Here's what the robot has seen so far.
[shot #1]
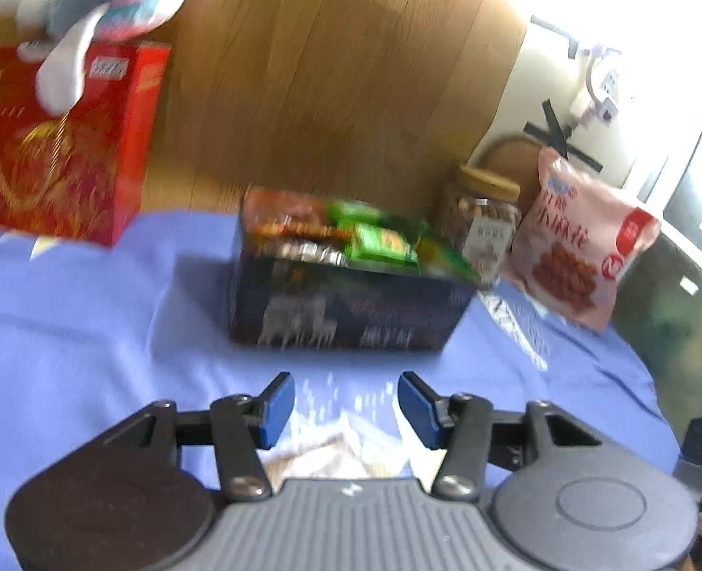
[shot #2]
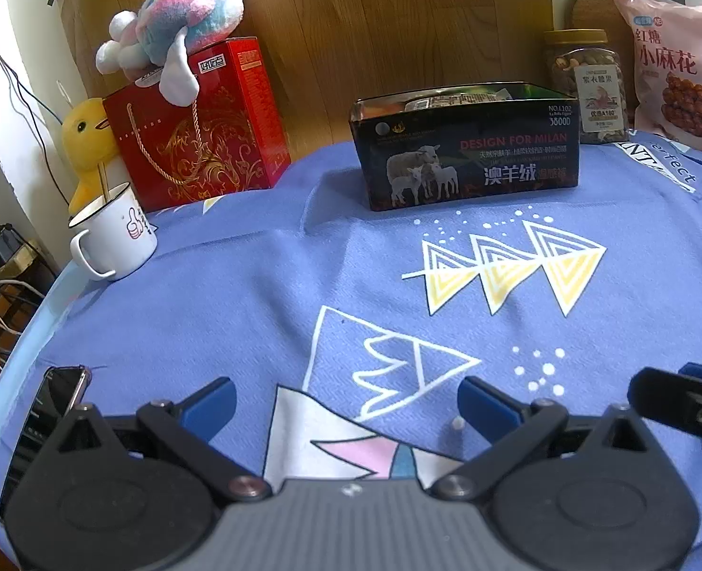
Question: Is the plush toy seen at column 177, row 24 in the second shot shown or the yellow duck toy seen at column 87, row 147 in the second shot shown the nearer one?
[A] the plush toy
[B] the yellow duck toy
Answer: [A] the plush toy

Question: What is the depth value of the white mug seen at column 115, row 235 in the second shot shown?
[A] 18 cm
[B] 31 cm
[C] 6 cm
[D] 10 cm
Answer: [B] 31 cm

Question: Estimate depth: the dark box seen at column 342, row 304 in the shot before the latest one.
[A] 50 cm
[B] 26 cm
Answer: [B] 26 cm

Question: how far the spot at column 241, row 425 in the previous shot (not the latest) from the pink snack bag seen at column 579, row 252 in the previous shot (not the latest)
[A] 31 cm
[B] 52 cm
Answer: [B] 52 cm

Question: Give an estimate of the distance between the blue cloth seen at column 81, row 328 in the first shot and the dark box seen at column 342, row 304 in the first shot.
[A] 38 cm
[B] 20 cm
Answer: [B] 20 cm

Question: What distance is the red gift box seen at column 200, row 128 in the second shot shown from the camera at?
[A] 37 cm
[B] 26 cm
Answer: [A] 37 cm

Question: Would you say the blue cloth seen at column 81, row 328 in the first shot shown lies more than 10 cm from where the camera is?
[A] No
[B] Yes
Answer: [B] Yes

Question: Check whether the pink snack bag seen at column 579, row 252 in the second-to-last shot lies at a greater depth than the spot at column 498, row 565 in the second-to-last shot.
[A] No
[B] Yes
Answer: [B] Yes

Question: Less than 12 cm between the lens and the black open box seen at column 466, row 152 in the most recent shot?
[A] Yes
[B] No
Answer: [B] No

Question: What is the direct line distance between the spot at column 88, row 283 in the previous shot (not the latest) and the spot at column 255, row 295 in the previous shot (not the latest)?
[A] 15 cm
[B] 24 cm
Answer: [A] 15 cm

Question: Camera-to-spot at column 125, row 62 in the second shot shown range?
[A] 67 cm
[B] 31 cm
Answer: [B] 31 cm

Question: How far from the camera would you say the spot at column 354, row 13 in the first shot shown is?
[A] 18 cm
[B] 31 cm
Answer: [B] 31 cm

